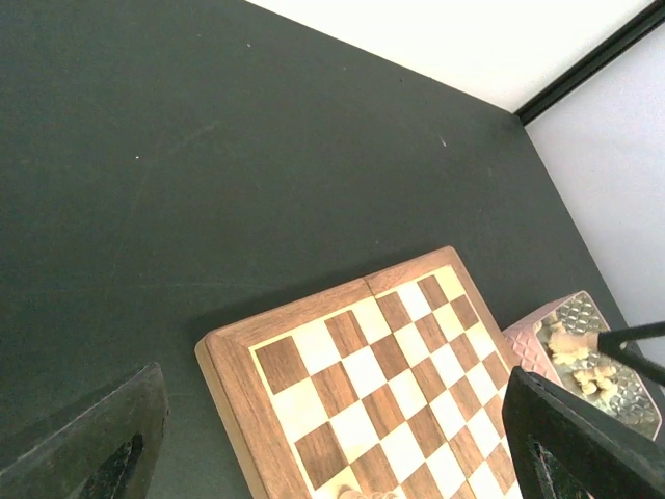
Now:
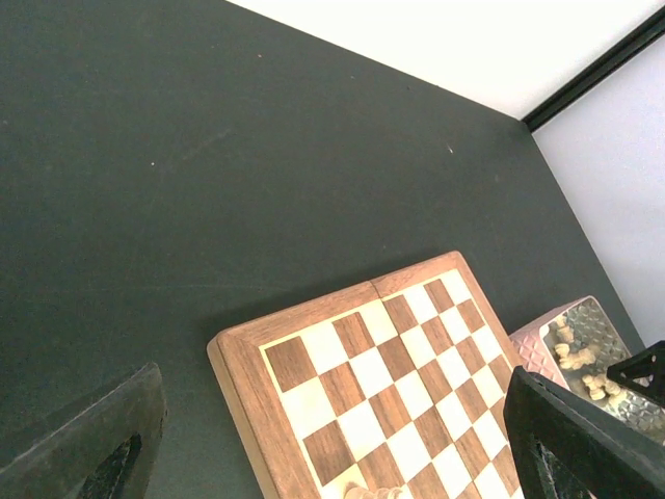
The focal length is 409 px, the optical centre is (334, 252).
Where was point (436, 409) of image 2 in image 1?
[430, 408]
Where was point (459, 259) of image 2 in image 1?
[453, 254]
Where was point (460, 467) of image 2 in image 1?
[454, 466]
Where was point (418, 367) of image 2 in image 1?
[411, 365]
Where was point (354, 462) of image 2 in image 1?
[347, 464]
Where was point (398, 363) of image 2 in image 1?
[391, 362]
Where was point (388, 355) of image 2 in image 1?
[381, 353]
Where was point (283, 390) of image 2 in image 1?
[274, 392]
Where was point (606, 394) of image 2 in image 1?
[597, 388]
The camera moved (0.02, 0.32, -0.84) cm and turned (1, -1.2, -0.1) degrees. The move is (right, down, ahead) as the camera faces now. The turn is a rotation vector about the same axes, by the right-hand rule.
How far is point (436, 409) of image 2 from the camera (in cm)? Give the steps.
Same point in image 1: (430, 408)
Lens distortion: small
Corrected for the turn = (430, 408) rotated by (-1, 1.2, 0.1) degrees = (439, 417)
Parallax in y = 417 - 409 = 8 px, too small to triangulate
Estimated depth ≈ 32.3 cm
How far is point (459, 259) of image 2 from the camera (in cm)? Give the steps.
Same point in image 1: (453, 254)
Lens distortion: small
Corrected for the turn = (453, 254) rotated by (-1, 1.2, 0.1) degrees = (462, 261)
Parallax in x = 462 - 459 = 3 px, too small to triangulate
Estimated depth ≈ 43.8 cm
